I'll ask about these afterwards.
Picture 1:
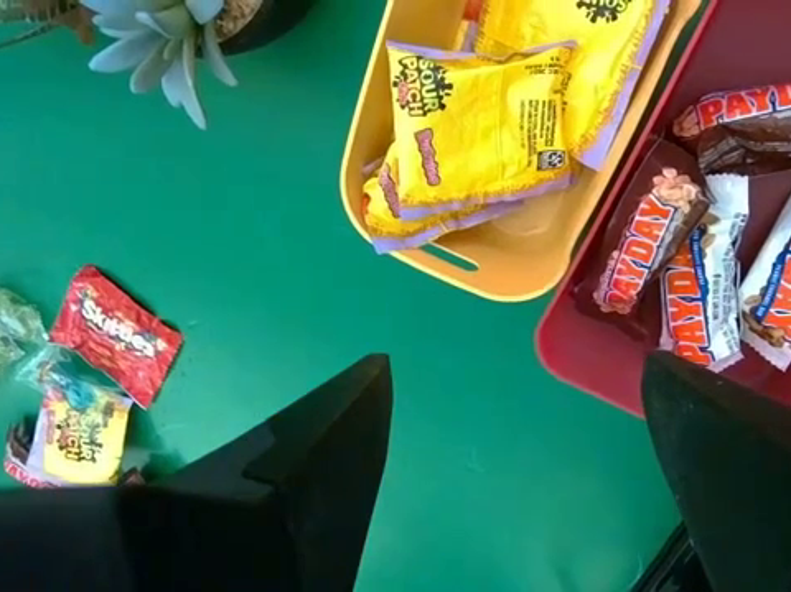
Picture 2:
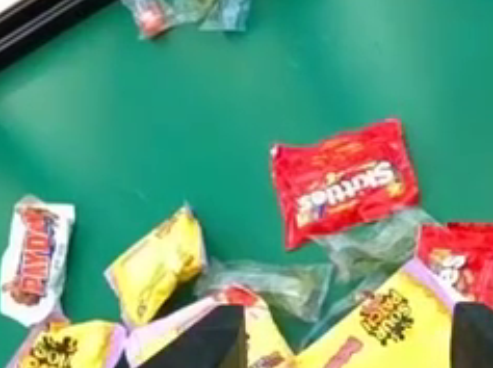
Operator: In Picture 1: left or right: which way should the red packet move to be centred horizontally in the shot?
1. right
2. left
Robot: 1
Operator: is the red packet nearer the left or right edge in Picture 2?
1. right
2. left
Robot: 1
